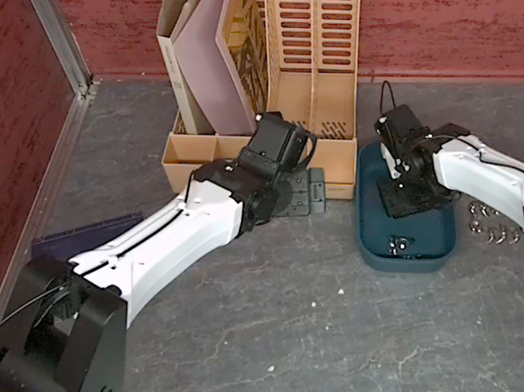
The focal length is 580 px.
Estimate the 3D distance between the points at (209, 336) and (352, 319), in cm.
22.0
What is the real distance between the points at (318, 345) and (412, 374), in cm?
14.4
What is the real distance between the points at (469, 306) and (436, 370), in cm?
11.7
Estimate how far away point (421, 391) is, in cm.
84.4
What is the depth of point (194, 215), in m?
0.57
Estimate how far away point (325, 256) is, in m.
0.98
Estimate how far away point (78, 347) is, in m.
0.45
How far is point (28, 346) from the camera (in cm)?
47.6
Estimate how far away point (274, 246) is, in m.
0.99
